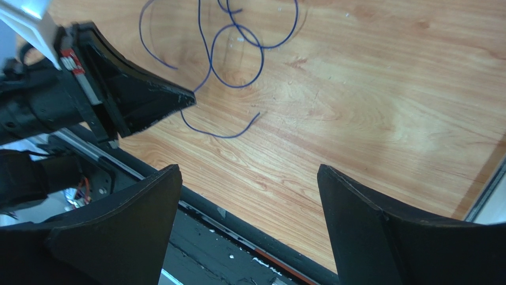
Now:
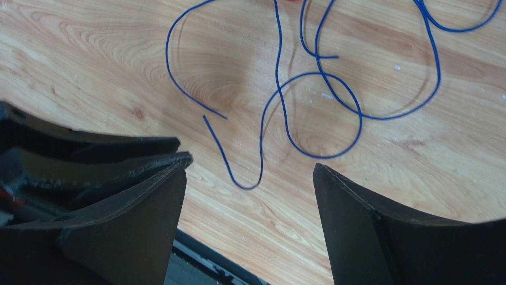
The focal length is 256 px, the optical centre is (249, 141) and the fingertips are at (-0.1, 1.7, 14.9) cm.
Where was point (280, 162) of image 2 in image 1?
[218, 97]
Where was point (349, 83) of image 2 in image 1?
[252, 27]
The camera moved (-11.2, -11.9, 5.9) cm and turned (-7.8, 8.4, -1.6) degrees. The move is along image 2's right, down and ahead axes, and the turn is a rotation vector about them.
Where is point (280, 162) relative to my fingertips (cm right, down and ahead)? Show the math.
Match in image 1: (218, 97)
Lens distortion: small
With the camera's turn undone = (218, 97) rotated by (7.8, -8.4, 1.6) degrees = (179, 57)
Parallax in y = 57 - 162 = -105 px
Pixels from centre = 57 - 141 = -84 px
Depth = (focal length * move down - pixels from centre * move ahead) / parallax = (256 * (-11.9) - (-84) * 5.9) / (-105) = (-3046.4 - (-495.6)) / (-105) = -2550.8 / (-105) = 24.3 cm
Right of the camera = (x - centre x) * depth / focal length = (280 - 249) * 24.3 / 256 = 2.9 cm
Down from the camera = (y - centre y) * depth / focal length = (162 - 141) * 24.3 / 256 = 2.0 cm
Offset = (right, down, depth) - fingertips = (2.9, 2.0, 24.3) - (-0.1, 1.7, 14.9) = (3.0, 0.3, 9.4) cm
Would closing now pinch that exact spot? no
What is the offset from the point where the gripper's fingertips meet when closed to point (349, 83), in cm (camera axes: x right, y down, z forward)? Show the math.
Match in image 1: (252, 27)
Lens distortion: small
With the camera's turn undone = (252, 27) rotated by (7.8, -8.4, 1.6) degrees = (217, -19)
Parallax in x = 217 - 349 = -132 px
Pixels from centre = 217 - 249 = -32 px
Depth = (focal length * move right - pixels from centre * move ahead) / parallax = (256 * (-11.2) - (-32) * 5.9) / (-132) = (-2867.2 - (-188.8)) / (-132) = -2678.4 / (-132) = 20.3 cm
Right of the camera = (x - centre x) * depth / focal length = (349 - 249) * 20.3 / 256 = 7.9 cm
Down from the camera = (y - centre y) * depth / focal length = (83 - 141) * 20.3 / 256 = -4.6 cm
Offset = (right, down, depth) - fingertips = (7.9, -4.6, 20.3) - (-0.1, 1.7, 14.9) = (8.0, -6.3, 5.4) cm
Would closing now pinch that exact spot? no
